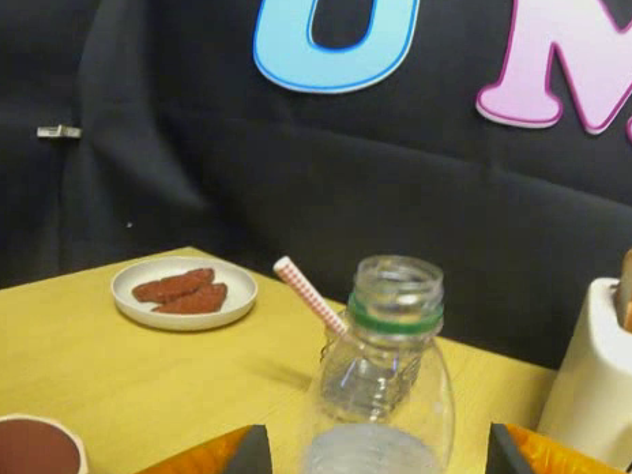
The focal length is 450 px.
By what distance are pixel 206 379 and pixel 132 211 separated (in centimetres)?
60.4

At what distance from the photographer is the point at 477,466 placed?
293 mm

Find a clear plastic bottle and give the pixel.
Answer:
(377, 429)

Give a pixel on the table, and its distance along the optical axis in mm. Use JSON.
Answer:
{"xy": [49, 361], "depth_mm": 418}

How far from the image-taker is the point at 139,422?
13.46 inches

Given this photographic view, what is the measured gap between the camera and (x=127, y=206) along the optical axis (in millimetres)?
910

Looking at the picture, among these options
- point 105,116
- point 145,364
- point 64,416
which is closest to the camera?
point 64,416

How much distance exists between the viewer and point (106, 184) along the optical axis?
917 millimetres

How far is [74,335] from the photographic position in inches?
18.97

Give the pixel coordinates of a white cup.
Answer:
(18, 463)

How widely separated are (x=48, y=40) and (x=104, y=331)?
30.47 inches

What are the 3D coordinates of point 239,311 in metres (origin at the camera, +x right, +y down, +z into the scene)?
(-0.098, 0.105, 0.548)

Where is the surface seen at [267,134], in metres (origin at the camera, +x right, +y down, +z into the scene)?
(-0.082, -0.190, 0.705)

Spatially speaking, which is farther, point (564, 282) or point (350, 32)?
point (350, 32)

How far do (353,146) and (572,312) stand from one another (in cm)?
40.3

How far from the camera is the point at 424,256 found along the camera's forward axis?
0.602 m

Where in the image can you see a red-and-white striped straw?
(309, 296)

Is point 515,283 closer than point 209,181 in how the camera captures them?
Yes

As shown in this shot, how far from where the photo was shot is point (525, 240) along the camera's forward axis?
1.718 feet

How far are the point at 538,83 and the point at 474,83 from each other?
3.31 inches

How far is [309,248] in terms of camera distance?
70.2cm
